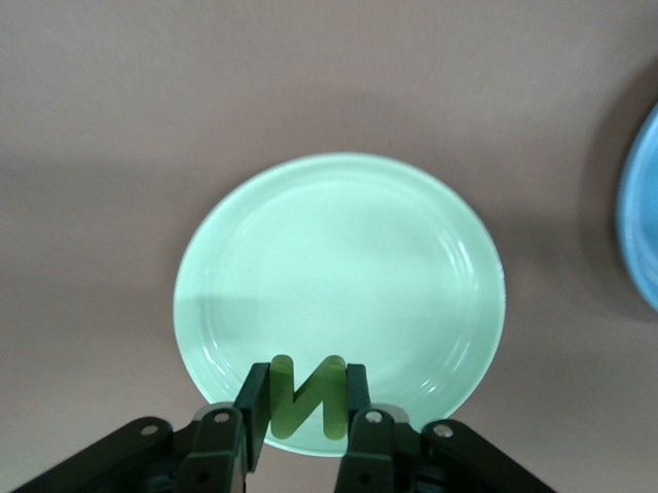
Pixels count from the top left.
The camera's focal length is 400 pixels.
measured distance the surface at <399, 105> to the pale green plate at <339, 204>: 6.7cm
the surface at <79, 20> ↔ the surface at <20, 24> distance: 3.1cm
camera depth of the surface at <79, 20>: 21.1cm
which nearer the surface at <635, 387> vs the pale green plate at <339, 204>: the pale green plate at <339, 204>
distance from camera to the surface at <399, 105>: 23.0cm
